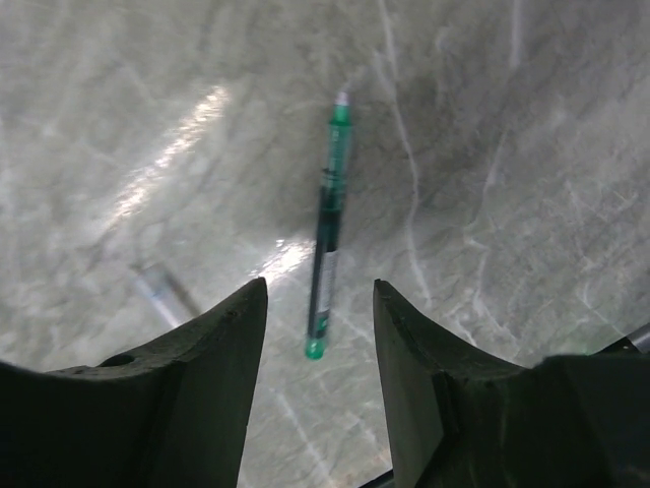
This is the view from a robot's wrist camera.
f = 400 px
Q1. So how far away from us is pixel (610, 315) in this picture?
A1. 18.3 cm

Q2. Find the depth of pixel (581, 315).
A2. 18.4 cm

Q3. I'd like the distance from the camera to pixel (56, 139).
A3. 15.9 cm

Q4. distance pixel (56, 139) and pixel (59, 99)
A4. 1.7 cm

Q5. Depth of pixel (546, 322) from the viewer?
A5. 18.6 cm

